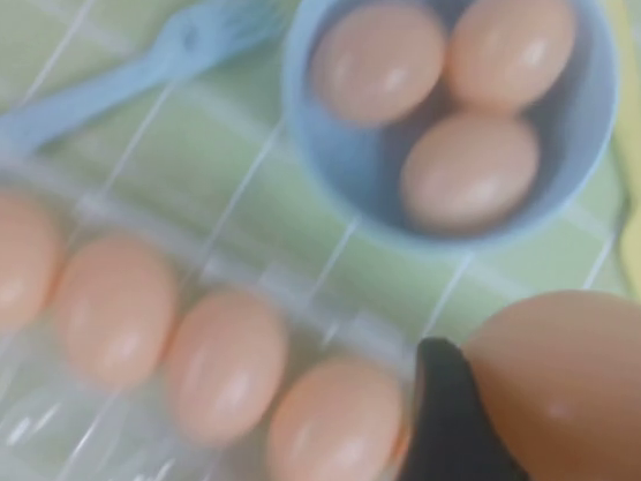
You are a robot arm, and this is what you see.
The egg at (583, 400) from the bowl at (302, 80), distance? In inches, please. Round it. 7 in
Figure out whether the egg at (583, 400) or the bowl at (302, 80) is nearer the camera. The egg
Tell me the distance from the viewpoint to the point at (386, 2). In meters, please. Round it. 0.27 m
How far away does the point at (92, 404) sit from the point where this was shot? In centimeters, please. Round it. 28 cm
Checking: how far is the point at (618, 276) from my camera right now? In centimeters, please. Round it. 29 cm
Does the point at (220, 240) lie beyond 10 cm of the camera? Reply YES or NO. YES
